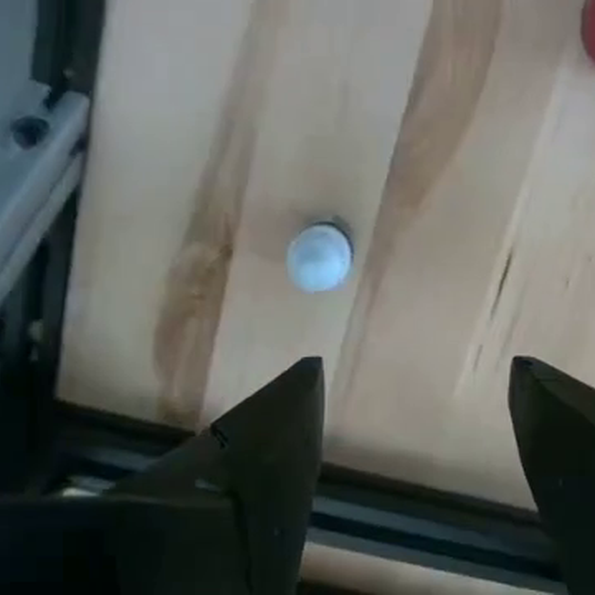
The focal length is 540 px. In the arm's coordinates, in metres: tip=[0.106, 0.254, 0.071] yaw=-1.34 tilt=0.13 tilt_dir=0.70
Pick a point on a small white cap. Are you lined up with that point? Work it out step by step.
Small white cap: pixel (319, 257)
Spot straight below the gripper: (421, 289)
Error right in the image: about -0.030 m
Error up in the image: about 0.016 m
Image right, in the arm's axes = (cos(yaw), sin(yaw)) = (cos(-1.34), sin(-1.34)) = (0.229, -0.973)
Image up, in the arm's axes = (-sin(yaw), cos(yaw)) = (0.973, 0.229)
Move = error right * image right + error up * image up = -0.030 * (0.229, -0.973) + 0.016 * (0.973, 0.229) = (0.009, 0.033) m
New position = tip + move = (0.106, 0.254) + (0.009, 0.033) = (0.115, 0.287) m
Length of the move = sqrt(0.009^2 + 0.033^2) = 0.034 m
Lined up (within 0.02 m)? 0.034 >= 0.02, so no
